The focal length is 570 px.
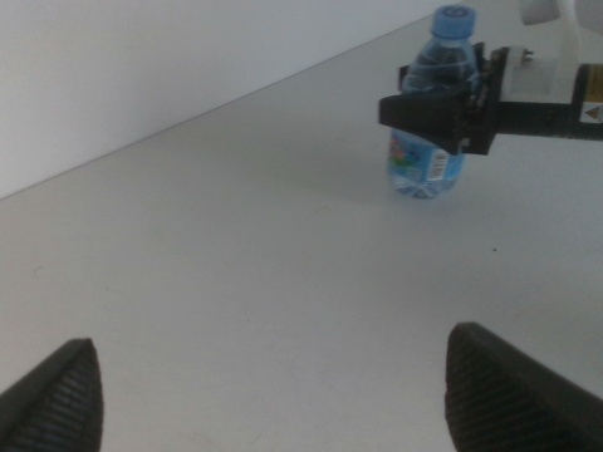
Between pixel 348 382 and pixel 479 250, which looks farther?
pixel 479 250

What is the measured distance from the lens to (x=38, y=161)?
590mm

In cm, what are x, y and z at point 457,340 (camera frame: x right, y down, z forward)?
(3.1, 2.3, 11.5)

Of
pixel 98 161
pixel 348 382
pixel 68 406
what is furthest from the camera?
pixel 98 161

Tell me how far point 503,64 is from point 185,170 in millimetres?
328

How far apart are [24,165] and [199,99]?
0.691ft

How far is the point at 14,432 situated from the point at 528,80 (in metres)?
0.433

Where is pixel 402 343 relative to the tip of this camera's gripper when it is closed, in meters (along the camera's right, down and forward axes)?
(0.083, 0.060, 0.331)

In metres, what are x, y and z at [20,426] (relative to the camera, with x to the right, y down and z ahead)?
(-0.041, 0.029, 0.080)

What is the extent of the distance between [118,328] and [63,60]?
272 mm

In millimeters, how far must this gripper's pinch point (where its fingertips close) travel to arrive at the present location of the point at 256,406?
317

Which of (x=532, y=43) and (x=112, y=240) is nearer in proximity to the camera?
(x=112, y=240)

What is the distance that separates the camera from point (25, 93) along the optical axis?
54.0 centimetres

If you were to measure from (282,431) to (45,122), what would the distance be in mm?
390

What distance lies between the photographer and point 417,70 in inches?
18.59

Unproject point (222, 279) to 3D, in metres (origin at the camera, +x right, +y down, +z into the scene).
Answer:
(-0.070, 0.047, 0.501)

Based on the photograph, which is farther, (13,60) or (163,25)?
(163,25)

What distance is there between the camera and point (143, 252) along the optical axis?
1.722ft

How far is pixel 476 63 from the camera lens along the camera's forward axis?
47.0 cm

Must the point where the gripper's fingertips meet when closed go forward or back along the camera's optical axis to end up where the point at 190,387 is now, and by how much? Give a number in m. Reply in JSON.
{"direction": "forward", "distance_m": 0.310}

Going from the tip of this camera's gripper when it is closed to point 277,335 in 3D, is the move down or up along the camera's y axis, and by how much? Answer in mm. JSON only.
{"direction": "down", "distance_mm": 58}

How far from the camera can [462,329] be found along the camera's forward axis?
0.377 ft

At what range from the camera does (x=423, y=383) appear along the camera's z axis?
42.8cm

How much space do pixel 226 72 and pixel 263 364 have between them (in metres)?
0.379

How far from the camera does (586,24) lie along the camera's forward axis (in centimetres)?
76.0

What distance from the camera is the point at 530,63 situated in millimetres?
433

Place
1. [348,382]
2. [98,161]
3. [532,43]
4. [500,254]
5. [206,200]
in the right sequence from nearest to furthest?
1. [348,382]
2. [500,254]
3. [206,200]
4. [98,161]
5. [532,43]
